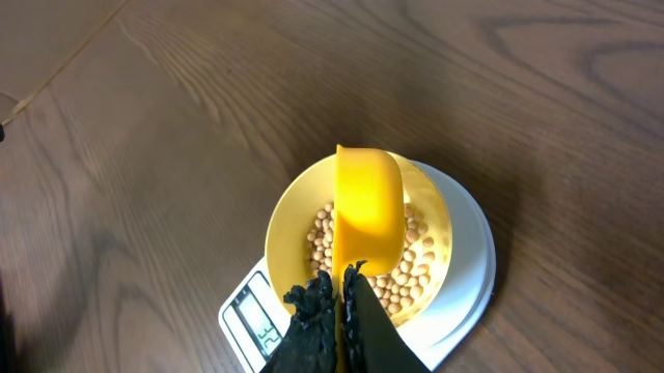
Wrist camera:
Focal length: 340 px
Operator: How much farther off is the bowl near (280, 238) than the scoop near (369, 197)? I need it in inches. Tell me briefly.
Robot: 3.7 in more distance.
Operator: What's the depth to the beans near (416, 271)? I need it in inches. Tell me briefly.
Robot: 8.7 in or so.
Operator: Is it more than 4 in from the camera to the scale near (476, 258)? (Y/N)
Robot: Y
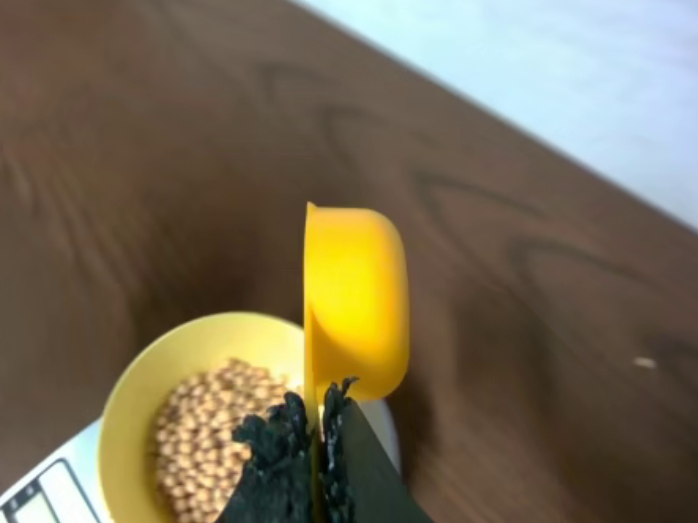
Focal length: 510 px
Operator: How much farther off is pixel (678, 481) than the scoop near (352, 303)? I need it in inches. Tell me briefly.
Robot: 6.6 in more distance.
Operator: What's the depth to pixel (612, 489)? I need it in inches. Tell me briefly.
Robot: 11.8 in or so.
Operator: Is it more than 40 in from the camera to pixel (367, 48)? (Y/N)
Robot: N
